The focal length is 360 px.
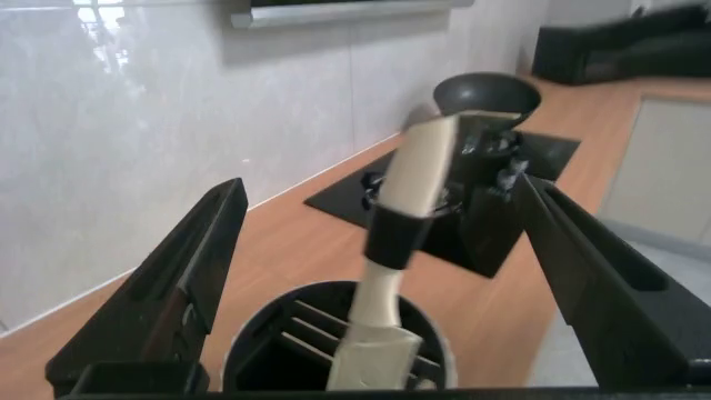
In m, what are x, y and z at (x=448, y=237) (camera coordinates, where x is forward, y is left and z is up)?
(0.694, -0.181, -0.065)

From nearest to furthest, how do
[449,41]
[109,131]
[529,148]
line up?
[109,131] < [529,148] < [449,41]

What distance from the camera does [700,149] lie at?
1306 millimetres

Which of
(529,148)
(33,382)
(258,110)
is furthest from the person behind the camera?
(529,148)

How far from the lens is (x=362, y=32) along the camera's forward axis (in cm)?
92.7

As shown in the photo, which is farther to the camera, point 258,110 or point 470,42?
point 470,42

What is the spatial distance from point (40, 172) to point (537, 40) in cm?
196.9

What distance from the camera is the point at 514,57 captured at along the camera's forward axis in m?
1.78

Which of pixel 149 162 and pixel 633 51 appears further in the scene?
pixel 633 51

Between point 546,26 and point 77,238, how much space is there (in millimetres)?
1978

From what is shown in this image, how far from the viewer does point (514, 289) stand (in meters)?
0.57

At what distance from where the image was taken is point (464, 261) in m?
0.63

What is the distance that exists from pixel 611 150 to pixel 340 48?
0.79 m

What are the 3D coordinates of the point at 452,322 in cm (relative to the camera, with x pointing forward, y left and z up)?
(50.5, -13.9, -16.9)

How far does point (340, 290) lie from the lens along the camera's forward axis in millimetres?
283

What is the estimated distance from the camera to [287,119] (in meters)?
0.83

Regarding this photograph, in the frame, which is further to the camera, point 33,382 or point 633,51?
point 633,51

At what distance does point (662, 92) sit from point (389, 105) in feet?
3.75

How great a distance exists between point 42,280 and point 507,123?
101.5 cm

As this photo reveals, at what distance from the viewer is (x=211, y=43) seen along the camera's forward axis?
633 millimetres

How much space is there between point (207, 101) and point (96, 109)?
181mm

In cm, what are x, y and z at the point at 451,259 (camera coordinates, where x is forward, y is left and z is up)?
(63.2, -17.1, -9.9)

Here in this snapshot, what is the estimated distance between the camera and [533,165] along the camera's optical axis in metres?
0.91
